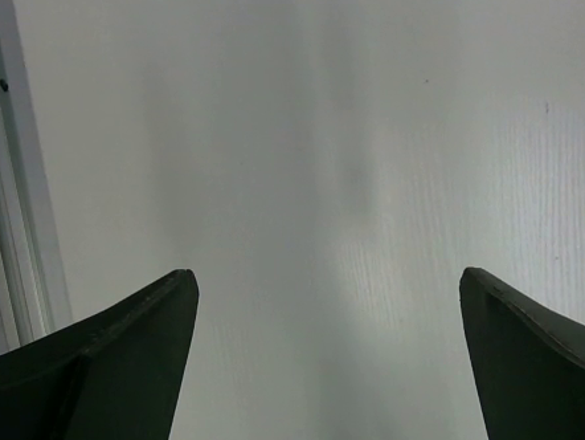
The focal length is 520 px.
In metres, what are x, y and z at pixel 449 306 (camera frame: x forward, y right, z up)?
(0.363, 0.112, -0.062)

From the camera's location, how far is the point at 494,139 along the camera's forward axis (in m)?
0.347

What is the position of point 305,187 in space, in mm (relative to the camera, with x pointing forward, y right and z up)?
(358, 9, 22)

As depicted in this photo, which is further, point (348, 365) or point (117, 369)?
point (348, 365)

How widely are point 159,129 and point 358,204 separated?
0.145 meters

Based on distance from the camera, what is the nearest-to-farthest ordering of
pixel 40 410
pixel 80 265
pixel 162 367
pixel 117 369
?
pixel 40 410 → pixel 117 369 → pixel 162 367 → pixel 80 265

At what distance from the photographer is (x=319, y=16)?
0.343 metres

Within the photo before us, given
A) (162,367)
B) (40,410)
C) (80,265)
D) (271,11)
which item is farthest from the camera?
(80,265)

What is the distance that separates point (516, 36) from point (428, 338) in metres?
0.218

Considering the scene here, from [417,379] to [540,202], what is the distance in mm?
154

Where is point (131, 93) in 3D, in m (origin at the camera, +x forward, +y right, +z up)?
(0.355, -0.108, 0.086)

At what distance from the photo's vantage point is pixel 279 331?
37.1 cm

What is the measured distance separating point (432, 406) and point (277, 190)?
0.193m

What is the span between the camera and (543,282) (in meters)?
0.358

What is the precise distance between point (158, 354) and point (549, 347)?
8.2 cm

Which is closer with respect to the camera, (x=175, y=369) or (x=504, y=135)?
(x=175, y=369)

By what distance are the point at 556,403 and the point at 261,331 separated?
0.983ft

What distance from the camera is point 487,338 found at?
120 millimetres

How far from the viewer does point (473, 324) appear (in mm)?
134

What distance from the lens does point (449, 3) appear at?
337 millimetres

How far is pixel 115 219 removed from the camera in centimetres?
36.6

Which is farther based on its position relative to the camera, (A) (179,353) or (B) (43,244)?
(B) (43,244)

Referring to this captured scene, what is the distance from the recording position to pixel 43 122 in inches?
14.20
